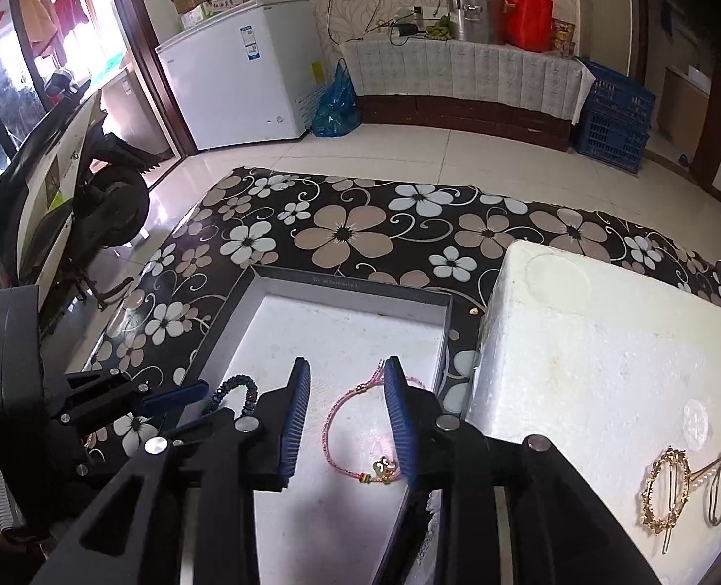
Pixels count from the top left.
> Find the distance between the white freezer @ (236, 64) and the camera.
Around 1097mm.
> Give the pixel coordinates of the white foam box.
(594, 355)
